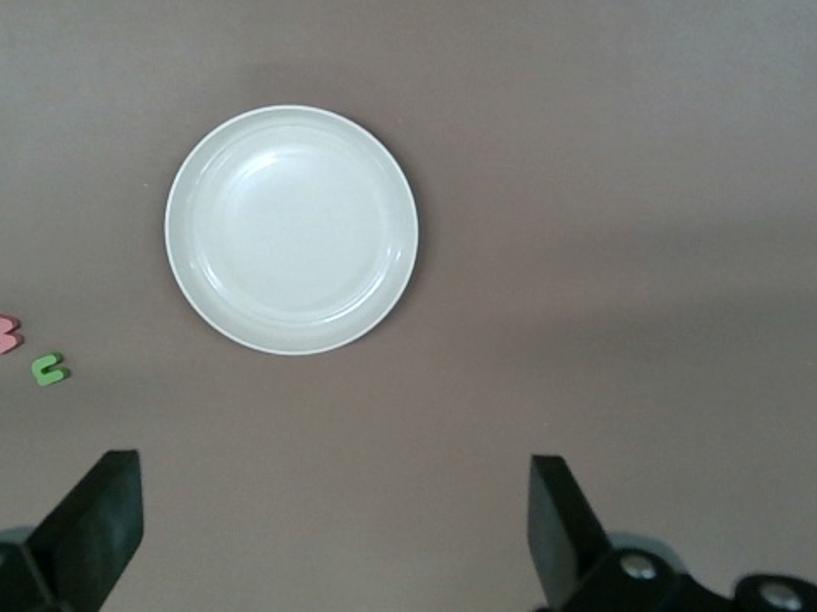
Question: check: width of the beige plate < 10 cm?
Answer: Nope

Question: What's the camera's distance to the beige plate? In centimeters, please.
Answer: Roughly 53.9 cm

